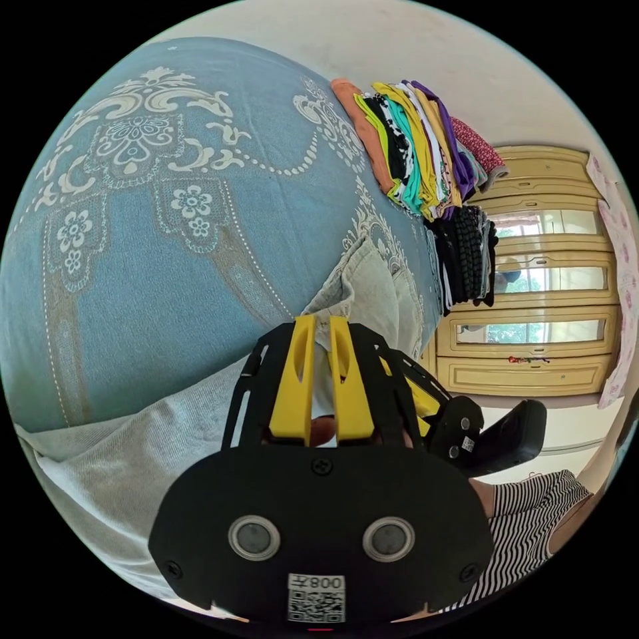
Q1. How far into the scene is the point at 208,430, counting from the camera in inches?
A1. In this image, the depth of the point at 208,430 is roughly 5.0 inches.

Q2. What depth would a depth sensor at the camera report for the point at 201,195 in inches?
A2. The camera sees the point at 201,195 at a depth of 6.0 inches.

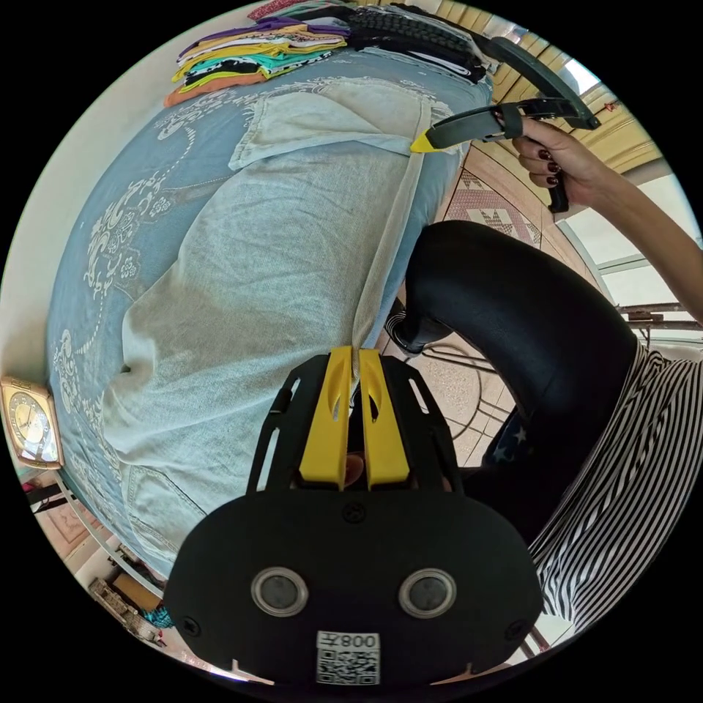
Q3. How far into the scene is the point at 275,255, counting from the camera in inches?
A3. In this image, the depth of the point at 275,255 is roughly 8.8 inches.

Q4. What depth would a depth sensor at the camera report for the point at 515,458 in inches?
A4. The camera sees the point at 515,458 at a depth of 10.6 inches.

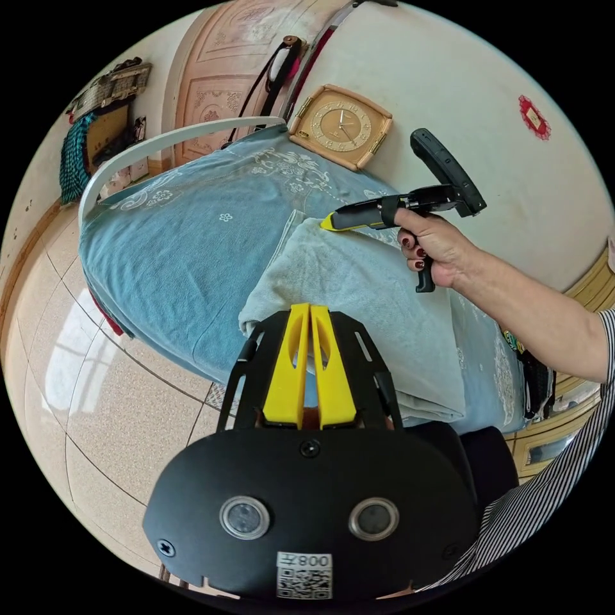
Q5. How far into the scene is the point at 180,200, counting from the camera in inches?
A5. In this image, the depth of the point at 180,200 is roughly 11.7 inches.

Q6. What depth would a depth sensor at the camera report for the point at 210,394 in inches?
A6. The camera sees the point at 210,394 at a depth of 30.5 inches.

